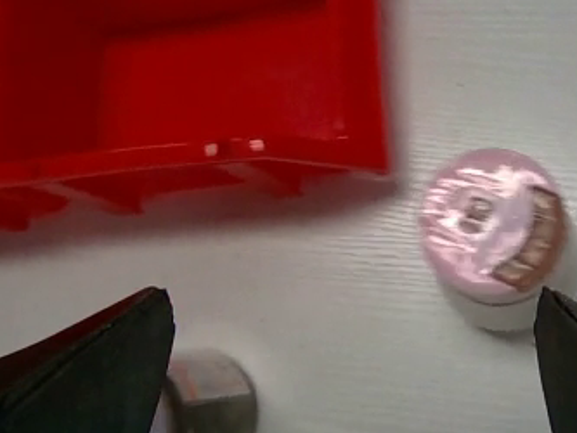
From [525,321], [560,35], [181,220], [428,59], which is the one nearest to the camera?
[525,321]

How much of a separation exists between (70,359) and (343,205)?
0.774ft

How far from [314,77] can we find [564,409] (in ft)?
0.846

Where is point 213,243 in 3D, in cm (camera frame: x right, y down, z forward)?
(-3.7, 1.4, 35.6)

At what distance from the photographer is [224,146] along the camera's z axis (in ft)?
0.899

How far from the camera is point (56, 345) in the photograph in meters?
0.113

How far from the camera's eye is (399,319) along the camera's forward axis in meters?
0.313

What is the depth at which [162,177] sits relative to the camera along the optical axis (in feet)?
1.026

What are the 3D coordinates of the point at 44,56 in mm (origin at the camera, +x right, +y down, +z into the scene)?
(-120, -80, 357)

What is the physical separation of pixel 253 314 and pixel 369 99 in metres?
0.120

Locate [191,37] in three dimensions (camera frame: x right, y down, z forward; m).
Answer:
(-0.052, -0.098, 0.383)

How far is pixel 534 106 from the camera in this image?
30.8 centimetres

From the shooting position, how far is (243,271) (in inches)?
13.65

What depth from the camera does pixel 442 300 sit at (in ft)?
1.008

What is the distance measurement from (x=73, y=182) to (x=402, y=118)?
0.506ft

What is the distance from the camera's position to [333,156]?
0.283 m

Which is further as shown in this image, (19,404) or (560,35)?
(560,35)

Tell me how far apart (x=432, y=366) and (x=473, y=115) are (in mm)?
120

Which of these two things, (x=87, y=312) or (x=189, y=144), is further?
(x=87, y=312)

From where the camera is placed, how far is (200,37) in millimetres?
381

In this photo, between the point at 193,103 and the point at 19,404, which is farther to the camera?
the point at 193,103

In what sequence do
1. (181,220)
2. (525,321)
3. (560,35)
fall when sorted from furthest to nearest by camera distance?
(181,220) > (560,35) > (525,321)

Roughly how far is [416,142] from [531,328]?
10.3 centimetres
